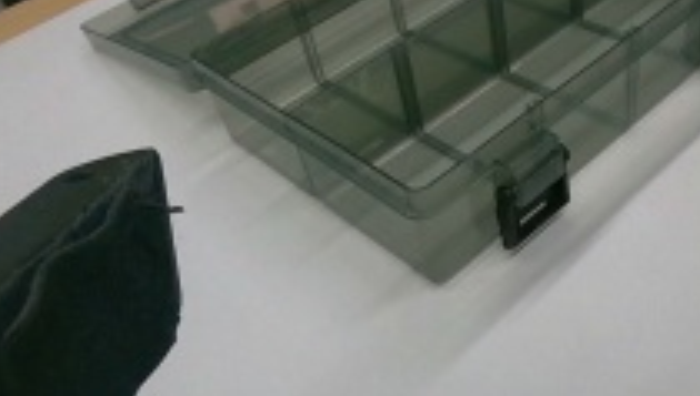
- the surface at (x=581, y=307) → the surface at (x=455, y=211) length: 1.8 in
- the surface at (x=455, y=211) camera range: 8.3 in
- estimated depth of the surface at (x=371, y=51): 13.0 in
- the surface at (x=581, y=307) depth: 8.0 in
- front-most of the surface at (x=695, y=108), the surface at (x=5, y=314): the surface at (x=5, y=314)
